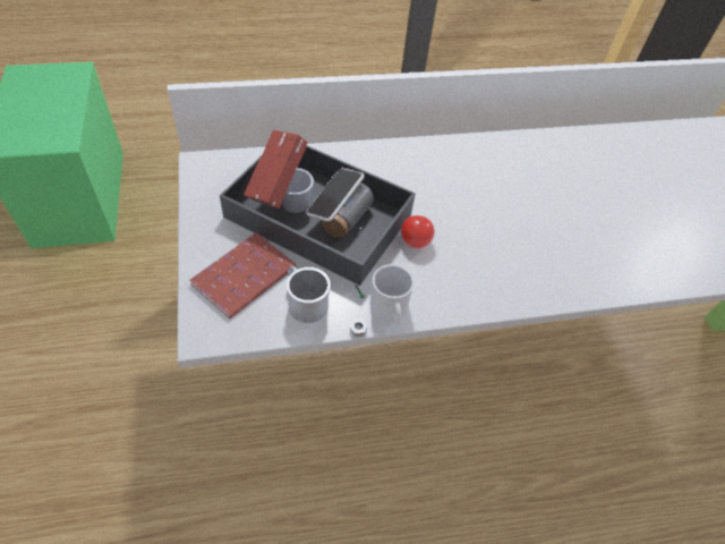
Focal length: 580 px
### What is the depth value of the jar at (349, 212)?
About 1.35 metres.

### From the camera's point of view, is the phone at (334, 194) more than 2 metres away? Write 1 for yes and 0 for no.
0

### Let me know the depth of the box at (275, 168).
The camera is 1.33 metres from the box at (275, 168).

### So is the mug at (393, 287) further from the camera than 0.5 metres, would you say? Write 1 for yes and 0 for no.
1

### Estimate the camera's range to the surface at (247, 84).
About 1.54 metres from the camera.

### Tell me if the surface at (300, 152) is farther away than the surface at (324, 388). Write 1 for yes and 0 for no.
0

